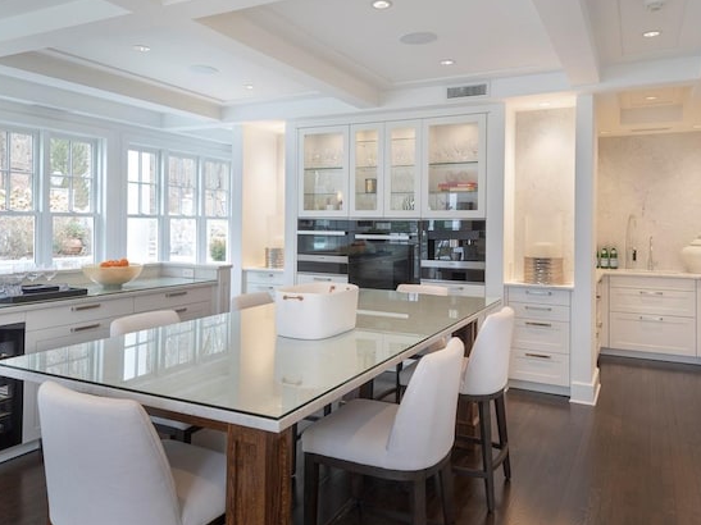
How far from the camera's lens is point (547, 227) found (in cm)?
480

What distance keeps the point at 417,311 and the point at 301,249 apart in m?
2.61

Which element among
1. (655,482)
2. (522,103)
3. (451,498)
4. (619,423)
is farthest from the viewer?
(522,103)

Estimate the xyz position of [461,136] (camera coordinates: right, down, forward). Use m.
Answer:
(0.98, -1.11, 4.71)

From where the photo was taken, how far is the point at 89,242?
18.1ft

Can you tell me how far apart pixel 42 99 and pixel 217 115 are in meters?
1.60

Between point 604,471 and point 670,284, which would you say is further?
point 670,284

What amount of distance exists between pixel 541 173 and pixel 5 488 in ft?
14.9

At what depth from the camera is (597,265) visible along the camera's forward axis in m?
6.23

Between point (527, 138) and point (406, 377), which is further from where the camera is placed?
point (527, 138)

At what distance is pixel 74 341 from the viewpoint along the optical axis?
3361 mm

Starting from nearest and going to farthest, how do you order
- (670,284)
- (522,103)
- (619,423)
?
(619,423)
(522,103)
(670,284)

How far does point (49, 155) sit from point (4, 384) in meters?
2.70

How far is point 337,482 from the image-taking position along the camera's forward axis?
9.53 ft

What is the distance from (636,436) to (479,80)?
9.59ft

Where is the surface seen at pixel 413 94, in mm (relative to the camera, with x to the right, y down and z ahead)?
(557, -1493, 4752)

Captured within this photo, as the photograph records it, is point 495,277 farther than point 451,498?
Yes

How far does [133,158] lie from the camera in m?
6.01

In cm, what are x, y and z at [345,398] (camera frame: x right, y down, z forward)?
(-4, 100, 396)

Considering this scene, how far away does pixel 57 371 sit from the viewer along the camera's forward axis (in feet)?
5.64

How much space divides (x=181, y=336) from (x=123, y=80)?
123 inches

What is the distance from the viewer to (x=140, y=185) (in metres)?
6.11

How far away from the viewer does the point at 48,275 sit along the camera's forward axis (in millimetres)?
3788
